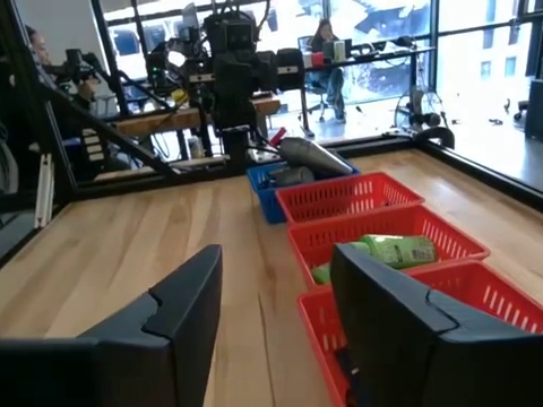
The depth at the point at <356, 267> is 0.089m.
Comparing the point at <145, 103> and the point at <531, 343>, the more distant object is the point at <145, 103>.
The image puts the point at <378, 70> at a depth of 3.528m.
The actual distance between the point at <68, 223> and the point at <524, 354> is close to 0.691m.
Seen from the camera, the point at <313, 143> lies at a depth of 0.527m.
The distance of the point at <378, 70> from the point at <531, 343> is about 3.834m.
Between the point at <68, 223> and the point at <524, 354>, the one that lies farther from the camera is the point at <68, 223>.
